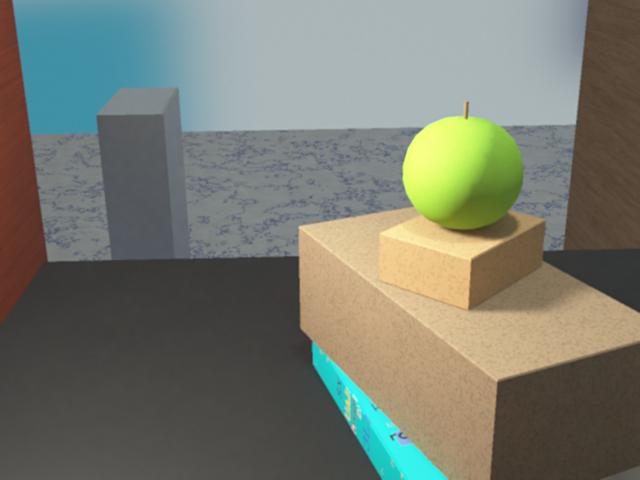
Of the spot at [210, 346] and the box at [461, 257], the one sitting further away is the spot at [210, 346].
The picture puts the spot at [547, 301] at a depth of 48.8 cm.
The Euclidean distance from the box at [461, 257] to the spot at [547, 301] measures 6.1 cm.
From the spot at [361, 177] to the spot at [305, 187] it is 27.7 cm.
From the lens, the spot at [305, 187] is about 361.9 cm away.
The camera is separated from the spot at [603, 431] by 45.4 cm.
The distance of the spot at [364, 465] from the spot at [210, 346] is about 19.0 cm.
From the viewpoint, the spot at [585, 270] is farther than the spot at [364, 465] by approximately 27.3 cm.
